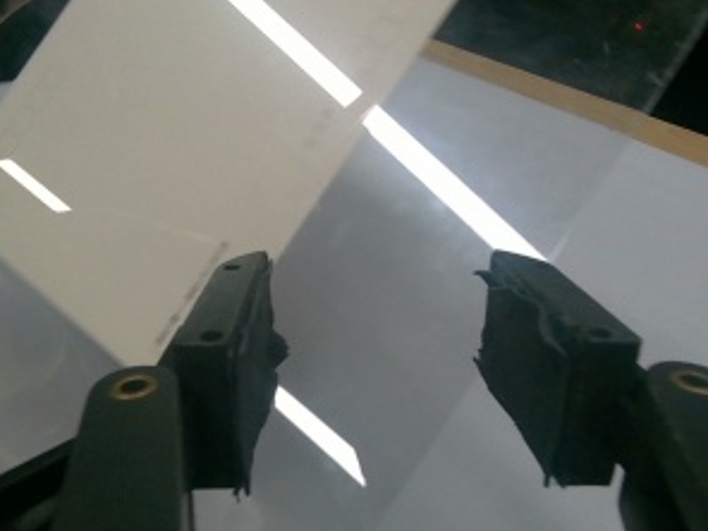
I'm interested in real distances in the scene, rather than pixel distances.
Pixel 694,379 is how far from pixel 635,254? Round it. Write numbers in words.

eleven inches

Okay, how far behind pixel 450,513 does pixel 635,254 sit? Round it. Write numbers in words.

five inches

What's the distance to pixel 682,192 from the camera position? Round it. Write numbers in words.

fourteen inches

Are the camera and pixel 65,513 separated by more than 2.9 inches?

no

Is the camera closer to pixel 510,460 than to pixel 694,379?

no

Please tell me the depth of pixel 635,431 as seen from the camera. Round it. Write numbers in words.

three inches

